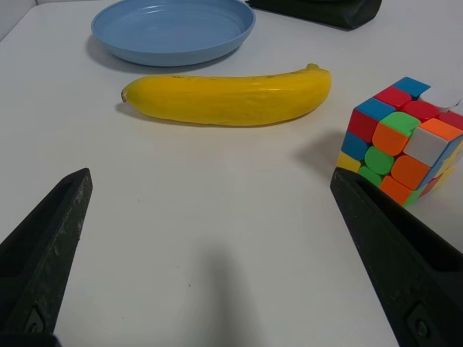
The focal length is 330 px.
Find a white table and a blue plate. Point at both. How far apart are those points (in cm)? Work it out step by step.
White table: pixel (175, 254), depth ~ 20.1 cm
Blue plate: pixel (173, 30), depth ~ 43.6 cm
Gap across the image ~ 24.9 cm
Depth gap = 43.6 - 20.1 = 23.5 cm
Distance = sqrt(gap across the image**2 + depth gap**2) = sqrt(24.9**2 + 23.5**2) = 34.2 cm
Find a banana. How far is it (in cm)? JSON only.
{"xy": [229, 99], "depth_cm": 26.7}
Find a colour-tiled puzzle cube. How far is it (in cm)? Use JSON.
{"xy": [412, 137], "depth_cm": 18.6}
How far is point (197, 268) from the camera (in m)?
0.19
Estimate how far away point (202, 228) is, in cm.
21.4
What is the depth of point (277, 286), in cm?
18.3
